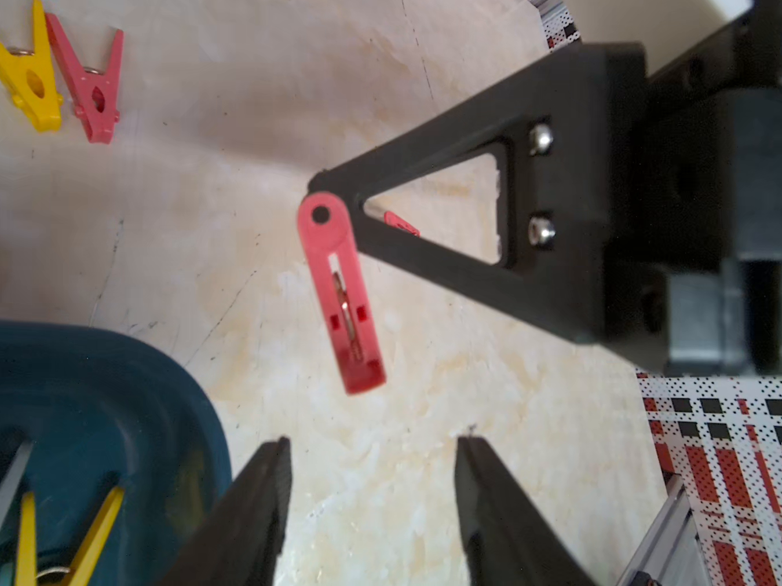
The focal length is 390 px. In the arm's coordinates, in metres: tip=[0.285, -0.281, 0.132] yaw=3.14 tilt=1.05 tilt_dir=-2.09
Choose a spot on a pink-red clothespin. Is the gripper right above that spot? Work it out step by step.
Pink-red clothespin: pixel (92, 81)
Where the gripper would land: (203, 436)
Offset right in the picture ≈ -0.076 m
Offset up in the picture ≈ 0.137 m
Picture right, in the arm's axes = (cos(yaw), sin(yaw)) = (cos(3.14), sin(3.14)) = (-1.000, 0.002)
Picture up, in the arm's axes = (-sin(yaw), cos(yaw)) = (-0.002, -1.000)
Move = offset right × picture right + offset up × picture up = -0.076 × (-1.000, 0.002) + 0.137 × (-0.002, -1.000) = (0.076, -0.137) m
Goal = tip + move = (0.285, -0.281) + (0.076, -0.137) = (0.361, -0.418) m
Distance to move = √(0.076² + (-0.137)²) = 0.157 m
Lined up (within 0.02 m)? 0.157 ≥ 0.02, so no
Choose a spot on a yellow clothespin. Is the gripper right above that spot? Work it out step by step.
Yellow clothespin: pixel (17, 69)
Where the gripper would land: (203, 436)
Offset right in the picture ≈ -0.099 m
Offset up in the picture ≈ 0.130 m
Picture right, in the arm's axes = (cos(yaw), sin(yaw)) = (cos(3.14), sin(3.14)) = (-1.000, 0.002)
Picture up, in the arm's axes = (-sin(yaw), cos(yaw)) = (-0.002, -1.000)
Move = offset right × picture right + offset up × picture up = -0.099 × (-1.000, 0.002) + 0.130 × (-0.002, -1.000) = (0.099, -0.130) m
Goal = tip + move = (0.285, -0.281) + (0.099, -0.130) = (0.384, -0.411) m
Distance to move = √(0.099² + (-0.130)²) = 0.163 m
Lined up (within 0.02 m)? 0.163 ≥ 0.02, so no
